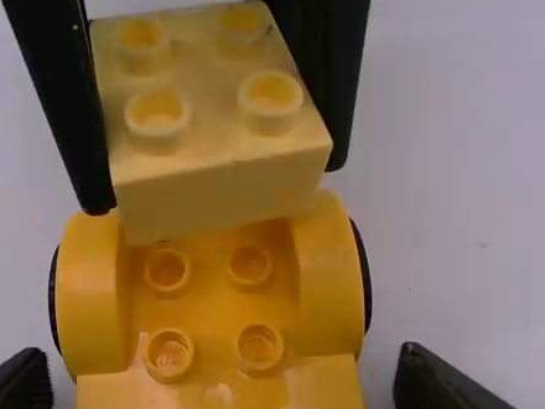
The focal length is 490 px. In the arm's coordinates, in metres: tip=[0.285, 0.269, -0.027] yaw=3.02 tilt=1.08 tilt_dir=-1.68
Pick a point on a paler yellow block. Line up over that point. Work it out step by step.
Paler yellow block: at (219, 141)
Where the gripper would land: (220, 372)
Gap right in the picture ≈ 0.003 m
Gap up in the picture ≈ 0.018 m
Picture right, in the arm's axes = (cos(yaw), sin(yaw)) = (cos(3.02), sin(3.02)) = (-0.993, 0.121)
Picture up, in the arm's axes = (-sin(yaw), cos(yaw)) = (-0.121, -0.993)
Move = gap right × picture right + gap up × picture up = 0.003 × (-0.993, 0.121) + 0.018 × (-0.121, -0.993) = (-0.005, -0.018) m
Goal = tip + move = (0.285, 0.269) + (-0.005, -0.018) = (0.280, 0.251) m
Distance to move = √((-0.005)² + (-0.018)²) = 0.019 m
Lined up already (within 0.02 m)? 0.019 < 0.02, so yes
